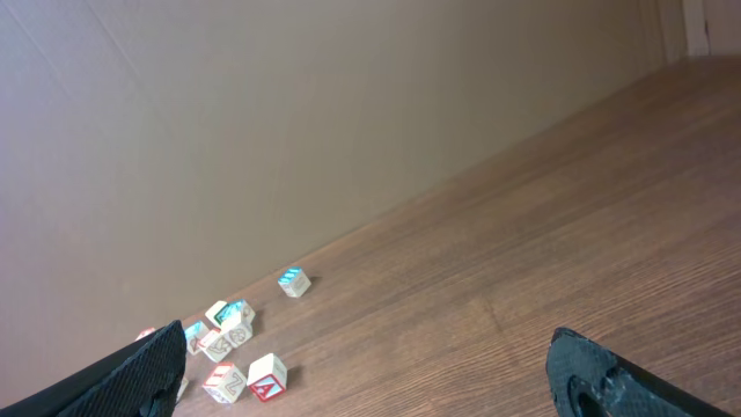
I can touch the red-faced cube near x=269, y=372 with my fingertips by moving 10.0 centimeters to the left, 23.7 centimeters down and 20.2 centimeters forward.
